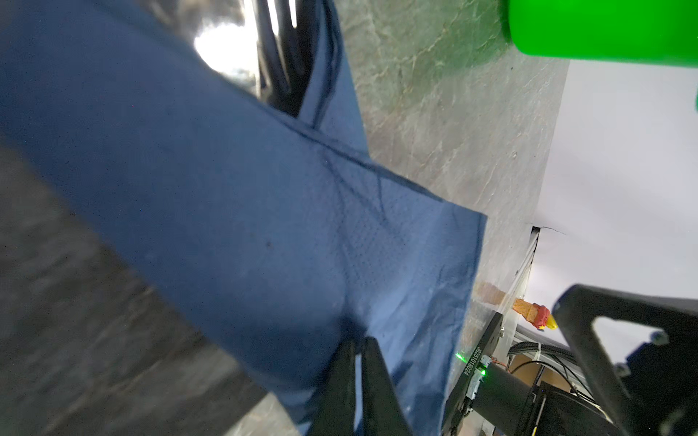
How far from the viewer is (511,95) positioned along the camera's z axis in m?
0.185

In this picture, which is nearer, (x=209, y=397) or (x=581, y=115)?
(x=209, y=397)

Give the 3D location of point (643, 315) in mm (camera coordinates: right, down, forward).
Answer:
(108, 35, 90)

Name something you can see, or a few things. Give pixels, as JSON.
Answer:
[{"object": "napkin", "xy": [264, 226]}]

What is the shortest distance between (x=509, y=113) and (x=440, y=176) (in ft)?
0.356

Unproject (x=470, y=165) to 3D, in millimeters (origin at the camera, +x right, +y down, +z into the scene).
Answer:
(78, -30, 163)

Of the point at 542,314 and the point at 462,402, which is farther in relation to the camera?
the point at 542,314

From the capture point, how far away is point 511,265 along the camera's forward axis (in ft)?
1.193

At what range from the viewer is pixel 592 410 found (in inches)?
9.70

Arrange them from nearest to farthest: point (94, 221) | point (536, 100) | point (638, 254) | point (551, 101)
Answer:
point (94, 221)
point (536, 100)
point (551, 101)
point (638, 254)

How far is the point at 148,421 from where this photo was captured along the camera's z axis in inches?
2.40

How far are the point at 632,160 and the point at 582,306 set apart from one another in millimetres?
412

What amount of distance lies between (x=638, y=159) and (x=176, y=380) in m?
0.536

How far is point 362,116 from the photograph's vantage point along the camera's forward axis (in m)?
0.086

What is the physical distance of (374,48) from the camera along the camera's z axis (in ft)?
0.270

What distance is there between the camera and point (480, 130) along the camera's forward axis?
0.525 feet

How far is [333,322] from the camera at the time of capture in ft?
0.284

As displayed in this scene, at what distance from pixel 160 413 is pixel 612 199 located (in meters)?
0.566
